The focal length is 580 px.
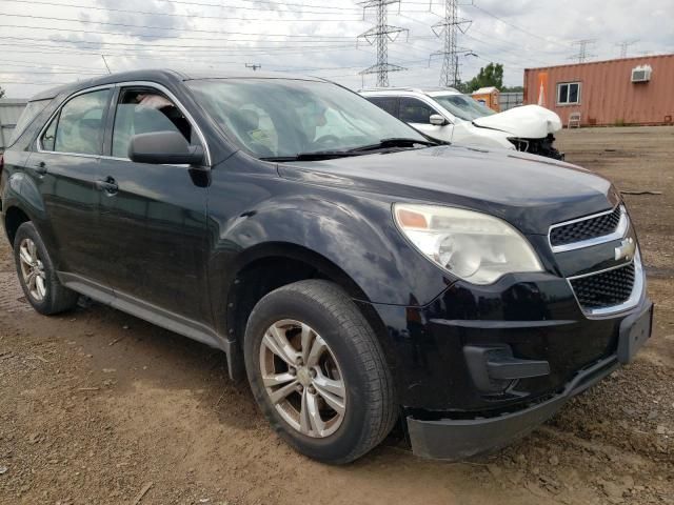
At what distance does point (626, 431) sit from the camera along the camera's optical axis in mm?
2707

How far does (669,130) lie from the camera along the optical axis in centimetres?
2411

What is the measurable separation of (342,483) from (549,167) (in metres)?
1.75

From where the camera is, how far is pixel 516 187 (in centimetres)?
240

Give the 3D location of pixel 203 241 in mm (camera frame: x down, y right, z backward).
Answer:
(-54, -650, -2840)

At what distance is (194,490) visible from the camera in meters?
2.47

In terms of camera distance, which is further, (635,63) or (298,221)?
(635,63)

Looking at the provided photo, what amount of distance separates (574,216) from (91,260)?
2.92 meters

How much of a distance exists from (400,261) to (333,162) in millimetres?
818

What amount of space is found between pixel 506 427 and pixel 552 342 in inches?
14.0

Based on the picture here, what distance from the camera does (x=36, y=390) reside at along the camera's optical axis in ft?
11.2

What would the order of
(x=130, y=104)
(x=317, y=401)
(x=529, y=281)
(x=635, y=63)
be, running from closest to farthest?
(x=529, y=281), (x=317, y=401), (x=130, y=104), (x=635, y=63)

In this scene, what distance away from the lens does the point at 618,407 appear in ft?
9.58

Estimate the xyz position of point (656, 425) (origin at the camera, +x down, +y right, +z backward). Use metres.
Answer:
(0.82, 1.51, -2.75)

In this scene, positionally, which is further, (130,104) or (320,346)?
(130,104)

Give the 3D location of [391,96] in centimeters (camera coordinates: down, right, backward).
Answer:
(-281, 97, -1045)

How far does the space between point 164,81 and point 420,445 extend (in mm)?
2358

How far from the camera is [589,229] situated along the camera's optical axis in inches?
93.3

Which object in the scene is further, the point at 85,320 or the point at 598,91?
the point at 598,91

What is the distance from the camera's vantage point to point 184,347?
3969 mm

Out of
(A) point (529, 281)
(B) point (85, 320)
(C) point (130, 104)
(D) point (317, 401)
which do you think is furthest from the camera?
(B) point (85, 320)

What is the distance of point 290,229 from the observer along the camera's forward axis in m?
2.45

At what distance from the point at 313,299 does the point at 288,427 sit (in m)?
0.69
